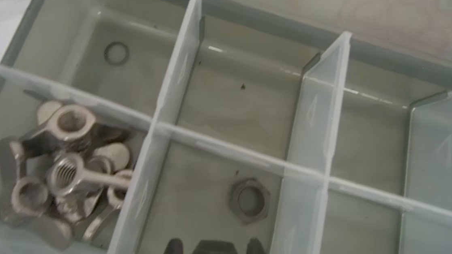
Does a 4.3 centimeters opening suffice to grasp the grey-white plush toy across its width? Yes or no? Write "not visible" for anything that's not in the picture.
not visible
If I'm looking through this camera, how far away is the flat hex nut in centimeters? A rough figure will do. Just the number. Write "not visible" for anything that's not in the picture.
16
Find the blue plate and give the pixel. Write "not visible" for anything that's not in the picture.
not visible
